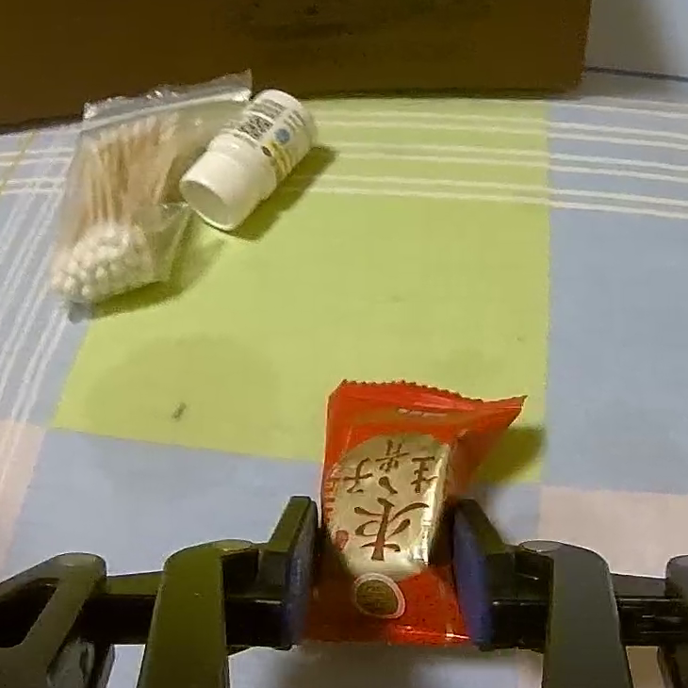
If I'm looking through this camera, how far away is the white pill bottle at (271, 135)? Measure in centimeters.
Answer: 22.9 cm
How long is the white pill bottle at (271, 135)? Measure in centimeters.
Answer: 5.3 cm
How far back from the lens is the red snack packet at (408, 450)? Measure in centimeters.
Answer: 14.3 cm
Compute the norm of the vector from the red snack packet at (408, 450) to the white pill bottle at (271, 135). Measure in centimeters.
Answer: 13.3 cm
